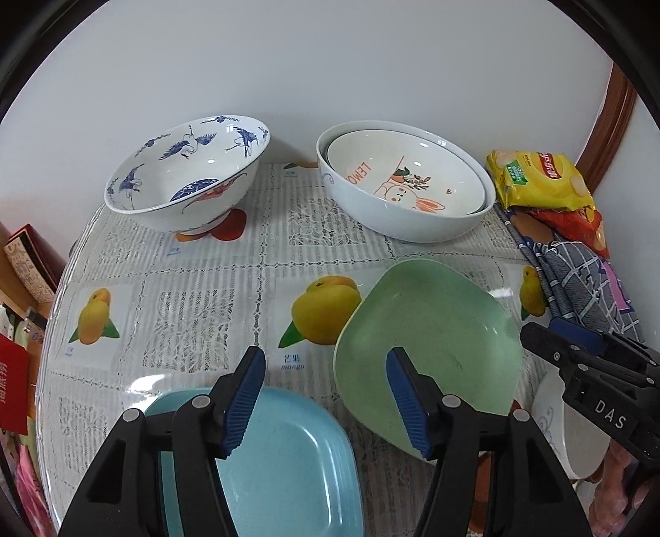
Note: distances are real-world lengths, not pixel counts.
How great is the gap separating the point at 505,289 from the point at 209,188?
294 millimetres

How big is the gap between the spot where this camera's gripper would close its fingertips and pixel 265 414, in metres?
0.060

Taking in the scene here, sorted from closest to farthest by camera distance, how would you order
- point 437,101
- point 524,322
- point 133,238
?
point 524,322, point 133,238, point 437,101

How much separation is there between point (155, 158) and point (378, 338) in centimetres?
31.6

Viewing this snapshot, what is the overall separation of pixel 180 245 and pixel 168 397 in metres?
0.164

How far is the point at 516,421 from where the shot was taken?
5.6cm

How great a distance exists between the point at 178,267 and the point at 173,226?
1.85 inches

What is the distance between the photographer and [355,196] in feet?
0.633

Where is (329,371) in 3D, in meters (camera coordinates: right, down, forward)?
(0.003, 0.061, 0.178)

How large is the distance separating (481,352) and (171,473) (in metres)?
0.262

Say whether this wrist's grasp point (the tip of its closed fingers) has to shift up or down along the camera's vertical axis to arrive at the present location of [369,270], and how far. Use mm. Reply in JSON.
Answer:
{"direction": "up", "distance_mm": 50}

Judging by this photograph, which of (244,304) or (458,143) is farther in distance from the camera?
(458,143)

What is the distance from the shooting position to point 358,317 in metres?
0.174

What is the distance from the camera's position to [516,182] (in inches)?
9.87

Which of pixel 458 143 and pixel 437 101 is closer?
pixel 437 101

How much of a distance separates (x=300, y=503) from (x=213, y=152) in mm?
356

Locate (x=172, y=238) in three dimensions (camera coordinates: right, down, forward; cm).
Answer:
(-16.7, -5.4, 23.8)

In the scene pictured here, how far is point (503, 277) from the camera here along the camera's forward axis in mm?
229

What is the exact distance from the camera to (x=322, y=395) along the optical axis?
0.553 feet

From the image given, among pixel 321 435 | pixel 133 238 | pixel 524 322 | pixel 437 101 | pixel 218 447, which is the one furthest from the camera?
pixel 437 101

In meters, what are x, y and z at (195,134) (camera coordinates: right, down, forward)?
(-0.162, -0.190, 0.243)

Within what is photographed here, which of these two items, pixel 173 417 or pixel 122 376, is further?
pixel 122 376

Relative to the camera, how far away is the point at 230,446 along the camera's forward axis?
64 mm

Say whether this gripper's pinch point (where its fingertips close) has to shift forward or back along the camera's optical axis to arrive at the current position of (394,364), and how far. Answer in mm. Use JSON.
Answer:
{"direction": "back", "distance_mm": 31}

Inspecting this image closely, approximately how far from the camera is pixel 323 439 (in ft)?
0.426

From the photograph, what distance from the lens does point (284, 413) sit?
0.140 m

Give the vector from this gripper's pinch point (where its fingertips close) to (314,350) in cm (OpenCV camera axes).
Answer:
(-0.8, 1.2, 5.3)
